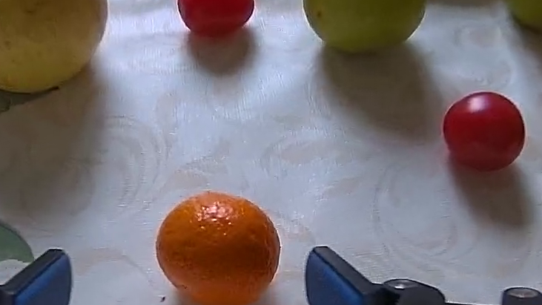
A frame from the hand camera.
From this photo, how wide is the small orange mandarin near (215, 243)? Use centimeters. Digits only.
3.6
